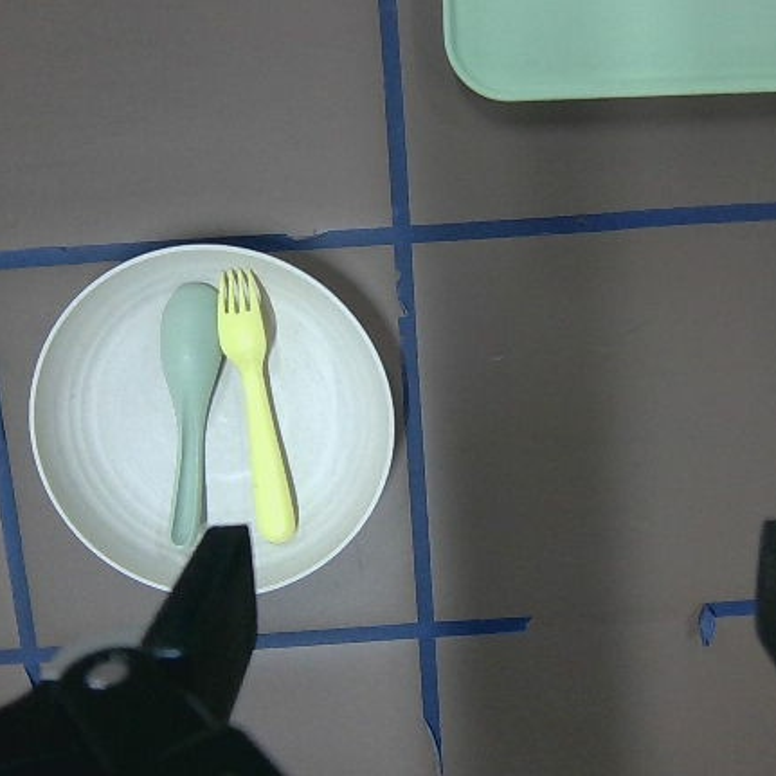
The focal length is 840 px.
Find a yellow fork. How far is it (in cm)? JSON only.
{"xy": [242, 335], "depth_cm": 45.1}
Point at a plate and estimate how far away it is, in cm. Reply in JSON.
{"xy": [101, 424], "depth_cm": 47.7}
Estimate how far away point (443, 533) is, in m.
0.49
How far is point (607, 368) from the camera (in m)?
0.48
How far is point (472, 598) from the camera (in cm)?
50.1
